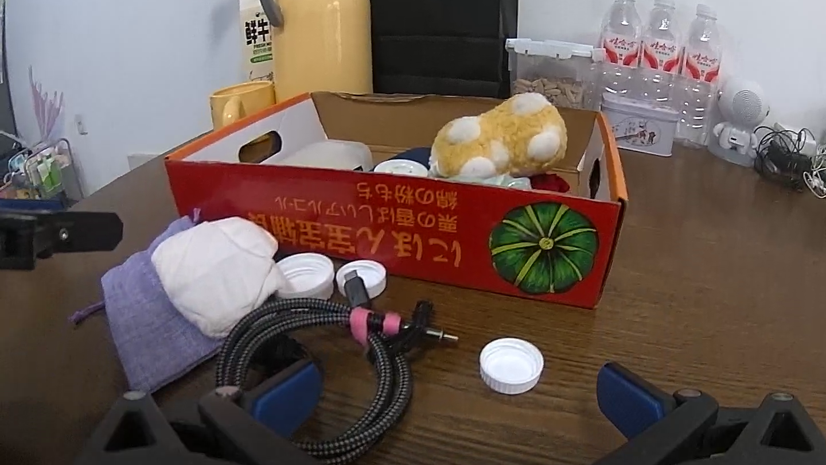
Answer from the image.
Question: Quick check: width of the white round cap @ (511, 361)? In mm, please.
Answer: ~30 millimetres

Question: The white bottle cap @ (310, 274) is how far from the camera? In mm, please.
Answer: ~243 millimetres

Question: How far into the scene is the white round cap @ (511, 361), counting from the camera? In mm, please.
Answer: ~198 millimetres

